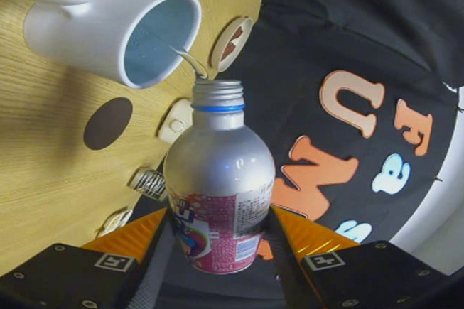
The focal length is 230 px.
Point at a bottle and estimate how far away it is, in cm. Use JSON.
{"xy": [218, 166], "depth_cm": 10.5}
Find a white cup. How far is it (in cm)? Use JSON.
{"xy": [101, 25], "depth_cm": 9.4}
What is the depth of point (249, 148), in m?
0.112
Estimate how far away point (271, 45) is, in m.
0.678
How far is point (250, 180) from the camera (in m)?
0.107
